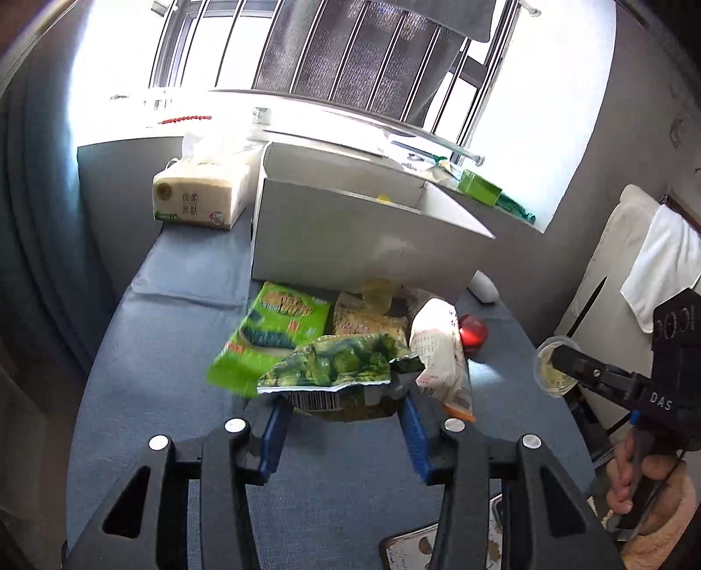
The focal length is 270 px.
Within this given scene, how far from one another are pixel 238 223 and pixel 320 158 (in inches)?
6.43

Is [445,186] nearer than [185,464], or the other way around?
[185,464]

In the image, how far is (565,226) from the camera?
1.941ft

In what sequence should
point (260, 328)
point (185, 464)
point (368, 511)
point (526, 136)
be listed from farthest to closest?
point (526, 136), point (260, 328), point (368, 511), point (185, 464)

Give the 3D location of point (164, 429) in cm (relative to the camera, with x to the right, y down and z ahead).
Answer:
(-12.9, 8.9, 14.6)

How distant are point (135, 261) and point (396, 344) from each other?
0.59 meters

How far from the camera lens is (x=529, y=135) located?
1.978ft

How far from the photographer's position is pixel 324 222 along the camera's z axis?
253 mm

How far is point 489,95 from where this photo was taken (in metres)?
0.72

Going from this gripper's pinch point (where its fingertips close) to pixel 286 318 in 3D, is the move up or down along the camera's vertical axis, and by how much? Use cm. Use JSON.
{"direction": "up", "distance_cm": 2.1}

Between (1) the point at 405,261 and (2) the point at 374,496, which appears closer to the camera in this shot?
(2) the point at 374,496

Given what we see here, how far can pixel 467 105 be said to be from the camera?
765 mm

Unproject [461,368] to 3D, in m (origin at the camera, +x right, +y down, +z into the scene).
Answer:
(0.107, 0.059, 0.227)

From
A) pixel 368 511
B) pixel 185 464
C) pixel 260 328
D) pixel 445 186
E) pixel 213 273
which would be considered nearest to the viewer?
pixel 185 464

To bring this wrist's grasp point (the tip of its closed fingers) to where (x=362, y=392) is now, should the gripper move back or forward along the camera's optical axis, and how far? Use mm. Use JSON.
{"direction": "back", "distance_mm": 32}

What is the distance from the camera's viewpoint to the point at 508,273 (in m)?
0.68

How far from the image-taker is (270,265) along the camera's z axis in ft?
0.91

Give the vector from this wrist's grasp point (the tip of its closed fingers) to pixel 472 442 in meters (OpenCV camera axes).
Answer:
(0.038, 0.006, -0.064)

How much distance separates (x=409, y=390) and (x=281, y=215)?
204 mm

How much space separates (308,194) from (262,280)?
0.11 metres

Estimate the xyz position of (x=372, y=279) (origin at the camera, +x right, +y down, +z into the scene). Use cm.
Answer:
(3.1, -2.7, 30.8)

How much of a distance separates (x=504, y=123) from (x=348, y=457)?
3.637ft

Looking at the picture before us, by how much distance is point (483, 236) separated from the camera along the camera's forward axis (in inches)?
11.52

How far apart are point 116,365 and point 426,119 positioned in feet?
3.45

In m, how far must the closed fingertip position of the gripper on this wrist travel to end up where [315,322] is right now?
0.12

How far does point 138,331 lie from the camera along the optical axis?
19.3cm

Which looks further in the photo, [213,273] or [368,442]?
[213,273]
